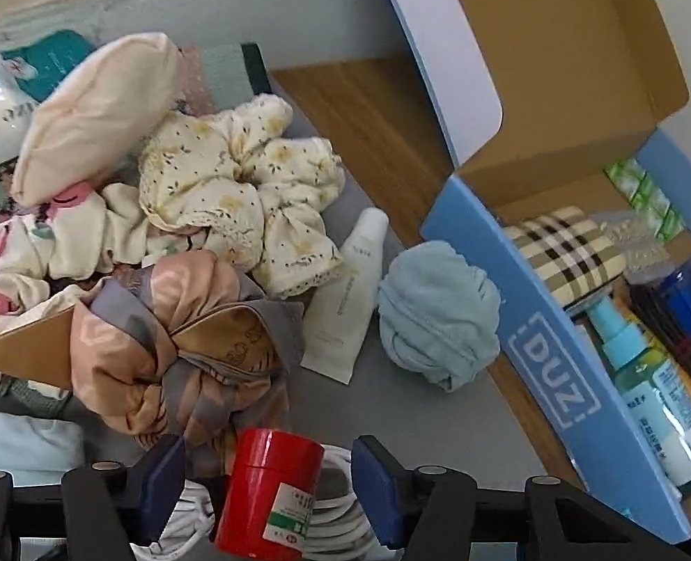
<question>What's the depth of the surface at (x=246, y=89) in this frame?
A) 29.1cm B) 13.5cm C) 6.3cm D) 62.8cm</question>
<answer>A</answer>
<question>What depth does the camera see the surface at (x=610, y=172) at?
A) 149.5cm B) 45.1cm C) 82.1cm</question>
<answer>B</answer>
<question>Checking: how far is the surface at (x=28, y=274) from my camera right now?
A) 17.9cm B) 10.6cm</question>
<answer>A</answer>
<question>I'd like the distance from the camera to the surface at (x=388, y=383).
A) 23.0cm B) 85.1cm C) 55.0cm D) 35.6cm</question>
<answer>A</answer>
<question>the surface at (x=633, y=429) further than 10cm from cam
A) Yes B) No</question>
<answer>A</answer>
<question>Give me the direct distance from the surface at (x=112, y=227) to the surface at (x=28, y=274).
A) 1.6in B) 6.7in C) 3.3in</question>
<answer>A</answer>
